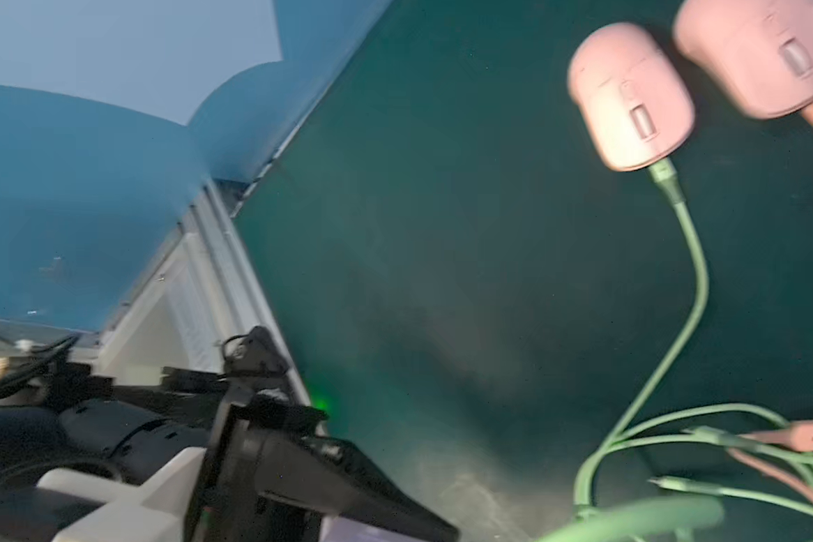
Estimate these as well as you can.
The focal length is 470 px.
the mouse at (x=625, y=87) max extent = 9.4 cm
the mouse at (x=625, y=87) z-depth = 30.7 cm
